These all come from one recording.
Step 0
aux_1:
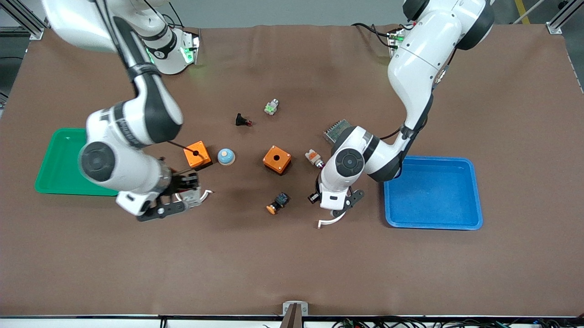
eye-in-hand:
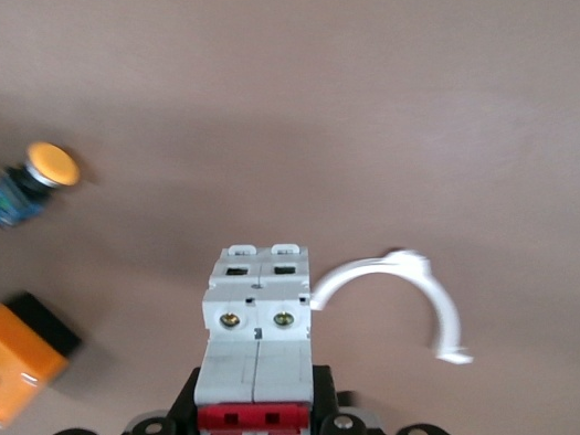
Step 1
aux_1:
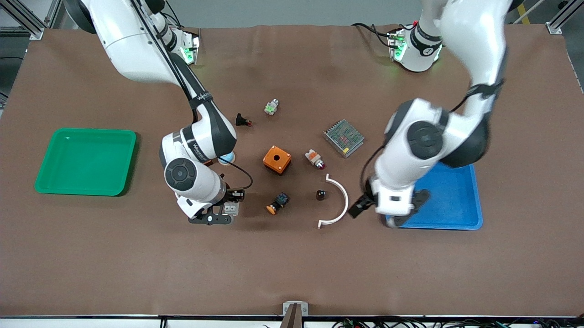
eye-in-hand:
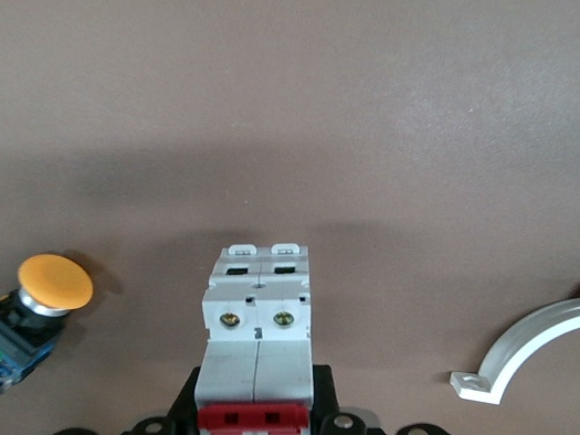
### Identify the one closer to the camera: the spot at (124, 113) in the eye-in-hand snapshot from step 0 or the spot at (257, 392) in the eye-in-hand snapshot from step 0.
the spot at (257, 392) in the eye-in-hand snapshot from step 0

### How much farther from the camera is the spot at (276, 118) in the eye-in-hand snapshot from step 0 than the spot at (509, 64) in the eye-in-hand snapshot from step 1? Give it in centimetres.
13.1cm

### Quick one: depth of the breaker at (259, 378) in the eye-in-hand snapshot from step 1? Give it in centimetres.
around 12.9cm

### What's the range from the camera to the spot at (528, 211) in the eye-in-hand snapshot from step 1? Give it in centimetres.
around 22.8cm

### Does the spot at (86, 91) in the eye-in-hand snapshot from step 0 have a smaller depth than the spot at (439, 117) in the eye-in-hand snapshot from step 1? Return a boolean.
false

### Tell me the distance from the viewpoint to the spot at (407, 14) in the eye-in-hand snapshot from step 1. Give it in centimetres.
around 21.6cm

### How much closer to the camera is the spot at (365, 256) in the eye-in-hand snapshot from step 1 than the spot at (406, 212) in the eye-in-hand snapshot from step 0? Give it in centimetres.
11.0cm

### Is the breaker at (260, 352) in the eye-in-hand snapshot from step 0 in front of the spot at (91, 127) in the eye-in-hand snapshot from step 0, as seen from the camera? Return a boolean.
true

